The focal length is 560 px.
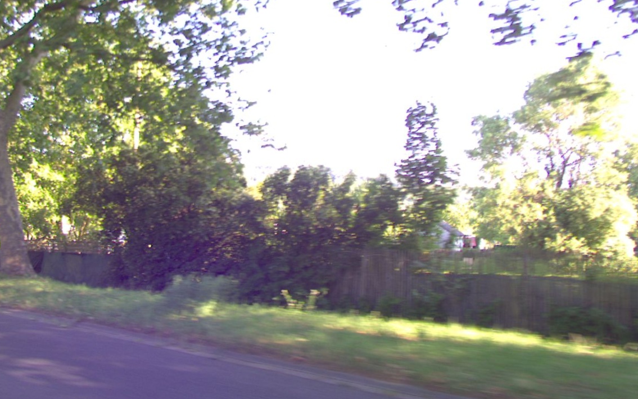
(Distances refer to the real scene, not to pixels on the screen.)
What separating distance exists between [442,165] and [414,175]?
3.59 feet

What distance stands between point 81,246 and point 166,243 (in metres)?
7.40

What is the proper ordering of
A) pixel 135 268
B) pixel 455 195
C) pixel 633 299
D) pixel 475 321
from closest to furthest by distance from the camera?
pixel 633 299 < pixel 475 321 < pixel 455 195 < pixel 135 268

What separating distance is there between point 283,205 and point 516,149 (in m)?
28.9

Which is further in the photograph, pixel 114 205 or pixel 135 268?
pixel 114 205

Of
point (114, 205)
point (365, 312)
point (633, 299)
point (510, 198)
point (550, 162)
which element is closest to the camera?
point (633, 299)

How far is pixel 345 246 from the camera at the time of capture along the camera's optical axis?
15893mm

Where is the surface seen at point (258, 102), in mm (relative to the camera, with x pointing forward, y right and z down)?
(12334, -1349, -2072)

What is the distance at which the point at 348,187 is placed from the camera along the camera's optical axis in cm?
1553

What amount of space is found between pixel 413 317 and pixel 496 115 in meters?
31.8

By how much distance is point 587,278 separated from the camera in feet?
40.5

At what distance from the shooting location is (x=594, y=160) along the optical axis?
3966cm

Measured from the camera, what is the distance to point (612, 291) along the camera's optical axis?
12146 mm

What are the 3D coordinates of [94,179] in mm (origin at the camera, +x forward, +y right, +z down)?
(16831, -7039, -612)

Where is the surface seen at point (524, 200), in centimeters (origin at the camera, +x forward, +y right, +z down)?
(3905, 1302, 11)

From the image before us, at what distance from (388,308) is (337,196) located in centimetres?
323

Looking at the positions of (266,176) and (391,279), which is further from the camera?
(266,176)

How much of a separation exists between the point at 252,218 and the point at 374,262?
151 inches

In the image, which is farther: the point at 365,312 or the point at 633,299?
the point at 365,312

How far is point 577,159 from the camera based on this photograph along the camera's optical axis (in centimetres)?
4126

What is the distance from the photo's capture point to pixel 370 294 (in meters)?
14.8

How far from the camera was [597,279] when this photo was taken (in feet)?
40.3

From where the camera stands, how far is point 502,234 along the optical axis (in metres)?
40.4
